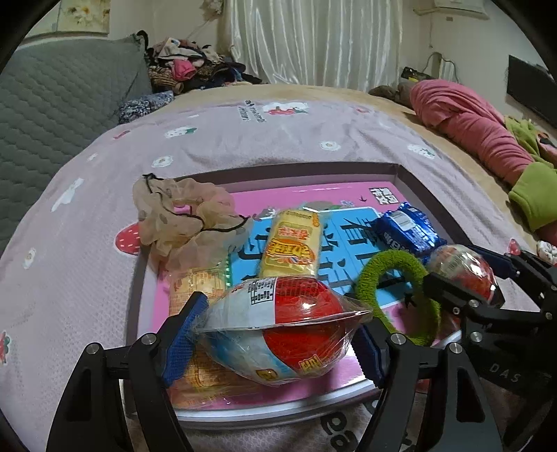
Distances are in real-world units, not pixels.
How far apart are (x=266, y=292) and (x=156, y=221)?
11.0 centimetres

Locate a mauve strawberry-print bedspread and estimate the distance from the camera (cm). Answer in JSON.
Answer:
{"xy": [279, 139], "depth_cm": 33.7}

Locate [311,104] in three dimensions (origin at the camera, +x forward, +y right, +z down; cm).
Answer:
(58.5, 11.4, -42.9)

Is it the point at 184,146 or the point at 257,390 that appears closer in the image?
the point at 257,390

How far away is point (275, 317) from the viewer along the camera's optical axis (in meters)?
0.07

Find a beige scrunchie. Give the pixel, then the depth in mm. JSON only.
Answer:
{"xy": [181, 219], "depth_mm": 156}

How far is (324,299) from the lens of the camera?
0.08 metres

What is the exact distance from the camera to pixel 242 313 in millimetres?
77

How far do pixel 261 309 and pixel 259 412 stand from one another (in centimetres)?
7.3

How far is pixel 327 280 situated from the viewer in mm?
165

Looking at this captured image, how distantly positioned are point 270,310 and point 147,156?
1.222 feet

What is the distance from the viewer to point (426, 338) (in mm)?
116

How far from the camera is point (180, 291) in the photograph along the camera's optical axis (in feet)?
0.42

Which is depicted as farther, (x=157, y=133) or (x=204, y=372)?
(x=157, y=133)

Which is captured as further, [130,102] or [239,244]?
[130,102]

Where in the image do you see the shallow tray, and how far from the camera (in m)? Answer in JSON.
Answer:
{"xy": [132, 313], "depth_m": 0.117}

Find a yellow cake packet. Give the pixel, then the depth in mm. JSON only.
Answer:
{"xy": [291, 243], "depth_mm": 152}

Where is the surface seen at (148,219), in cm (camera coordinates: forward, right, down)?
(13.8, -9.3, -1.4)

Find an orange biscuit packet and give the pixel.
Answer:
[198, 289]

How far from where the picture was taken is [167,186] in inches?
6.73

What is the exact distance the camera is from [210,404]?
0.312ft

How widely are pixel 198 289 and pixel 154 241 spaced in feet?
0.19
